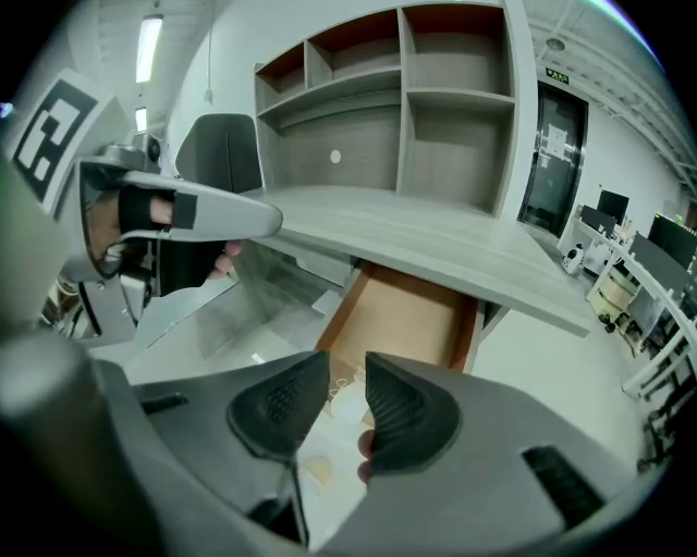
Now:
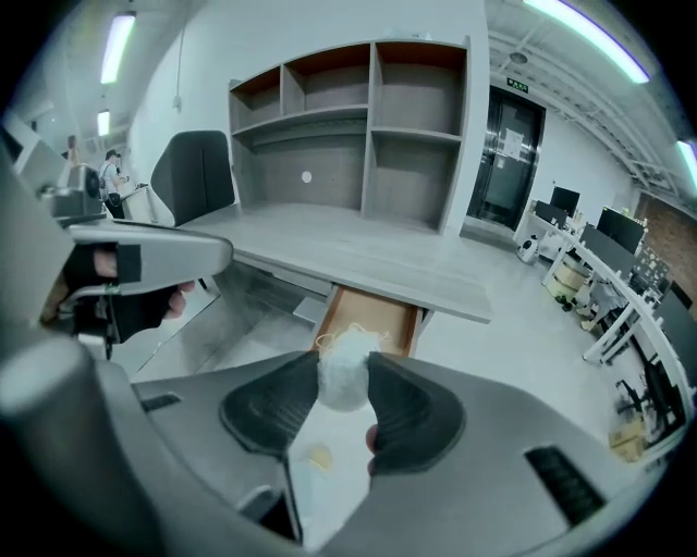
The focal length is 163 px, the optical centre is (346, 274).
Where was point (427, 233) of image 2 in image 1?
[479, 214]
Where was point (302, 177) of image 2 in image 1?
[330, 157]
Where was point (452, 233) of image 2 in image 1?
[508, 219]
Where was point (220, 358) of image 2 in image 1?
[236, 344]
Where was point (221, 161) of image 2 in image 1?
[247, 143]
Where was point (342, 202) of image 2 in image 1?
[375, 183]
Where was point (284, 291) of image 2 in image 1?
[305, 282]
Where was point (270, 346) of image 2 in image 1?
[286, 339]
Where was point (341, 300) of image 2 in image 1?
[365, 290]
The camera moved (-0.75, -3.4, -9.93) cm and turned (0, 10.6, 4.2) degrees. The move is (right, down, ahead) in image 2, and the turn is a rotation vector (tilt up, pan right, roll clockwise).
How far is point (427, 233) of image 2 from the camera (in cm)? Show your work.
Match in image 1: (479, 214)
Lens distortion: too large to triangulate
Depth ≈ 46.1 cm
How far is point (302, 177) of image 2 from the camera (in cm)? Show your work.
Match in image 1: (330, 157)
Lens distortion: too large to triangulate
Depth ≈ 65.4 cm
